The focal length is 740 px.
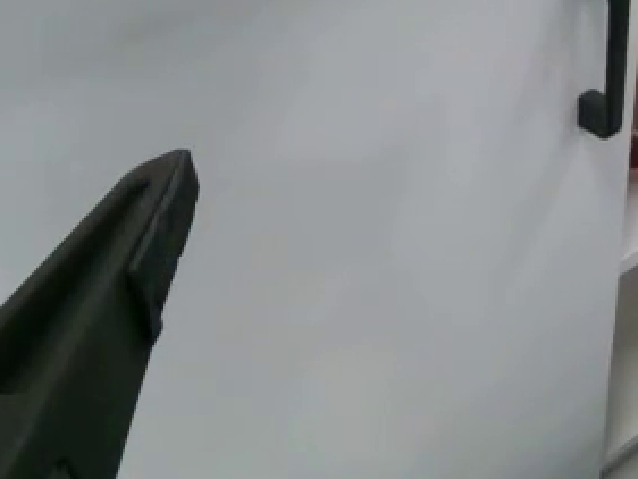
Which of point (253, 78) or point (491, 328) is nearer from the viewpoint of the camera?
point (253, 78)

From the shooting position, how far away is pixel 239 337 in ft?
1.087

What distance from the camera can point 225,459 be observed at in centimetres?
37.2

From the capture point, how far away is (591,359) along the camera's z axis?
0.507 metres

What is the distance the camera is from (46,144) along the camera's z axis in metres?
0.248

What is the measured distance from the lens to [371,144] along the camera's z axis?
1.003 feet

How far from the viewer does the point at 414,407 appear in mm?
424

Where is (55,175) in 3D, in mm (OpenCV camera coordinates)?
(-83, -21, 256)

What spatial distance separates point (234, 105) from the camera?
26.9 cm

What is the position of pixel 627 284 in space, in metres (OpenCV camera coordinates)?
(0.361, 0.054, 0.827)

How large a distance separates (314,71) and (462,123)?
0.264 ft

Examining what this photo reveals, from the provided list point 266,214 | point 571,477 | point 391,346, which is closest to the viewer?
point 266,214

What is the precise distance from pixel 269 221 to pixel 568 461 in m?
0.405

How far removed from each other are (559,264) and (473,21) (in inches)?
7.07

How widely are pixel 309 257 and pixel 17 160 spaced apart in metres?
0.123

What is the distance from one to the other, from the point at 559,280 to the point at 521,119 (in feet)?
0.430

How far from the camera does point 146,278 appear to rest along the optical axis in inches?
4.33

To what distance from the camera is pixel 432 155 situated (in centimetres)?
32.5

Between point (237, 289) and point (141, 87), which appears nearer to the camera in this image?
point (141, 87)

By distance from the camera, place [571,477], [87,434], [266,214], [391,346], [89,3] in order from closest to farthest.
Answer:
[87,434] → [89,3] → [266,214] → [391,346] → [571,477]

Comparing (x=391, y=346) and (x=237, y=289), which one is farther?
(x=391, y=346)

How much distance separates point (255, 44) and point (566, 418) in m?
0.400

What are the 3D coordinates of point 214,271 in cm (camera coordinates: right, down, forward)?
(-4.0, 1.3, 30.6)
